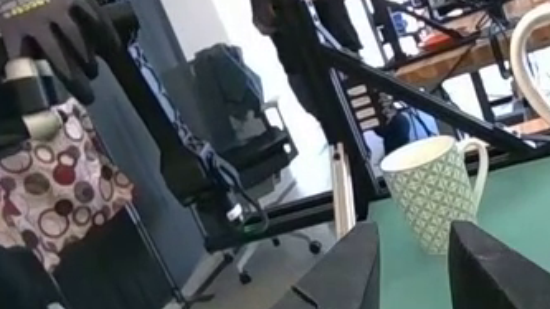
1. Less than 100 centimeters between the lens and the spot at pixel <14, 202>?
No.
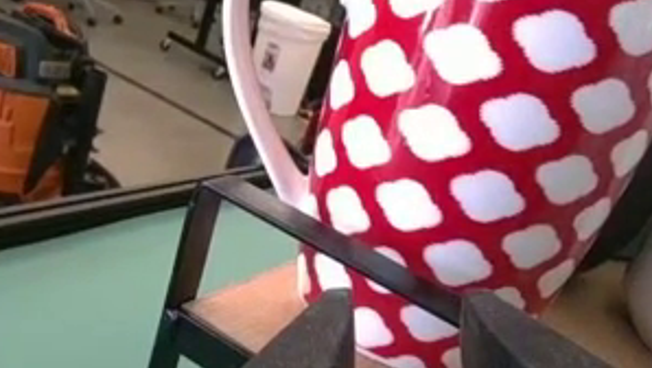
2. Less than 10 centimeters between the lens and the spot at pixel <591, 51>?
No.
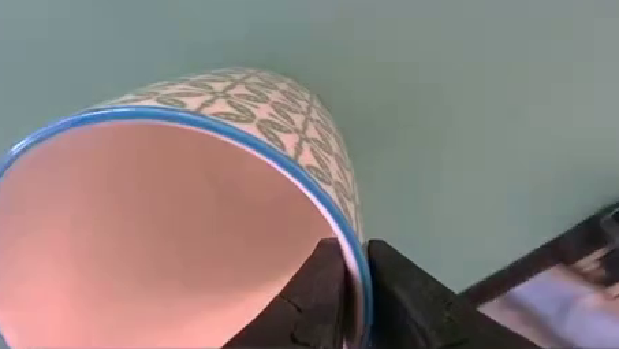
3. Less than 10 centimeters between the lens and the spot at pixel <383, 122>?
No.
